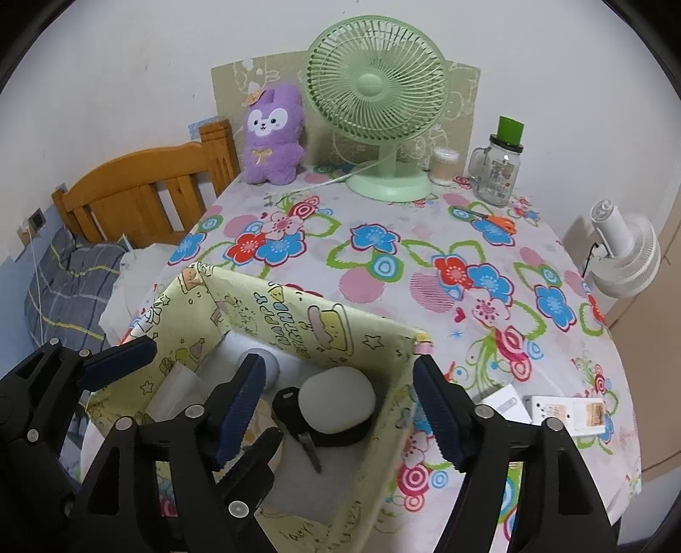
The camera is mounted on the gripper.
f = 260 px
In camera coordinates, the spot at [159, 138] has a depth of 505 mm.
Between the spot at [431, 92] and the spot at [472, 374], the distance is 360 mm.
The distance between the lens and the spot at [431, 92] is 267 mm.
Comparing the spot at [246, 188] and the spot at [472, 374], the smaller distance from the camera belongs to the spot at [472, 374].
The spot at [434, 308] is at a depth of 284 mm.
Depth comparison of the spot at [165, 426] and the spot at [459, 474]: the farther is the spot at [459, 474].
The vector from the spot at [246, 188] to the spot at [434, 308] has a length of 447 mm.
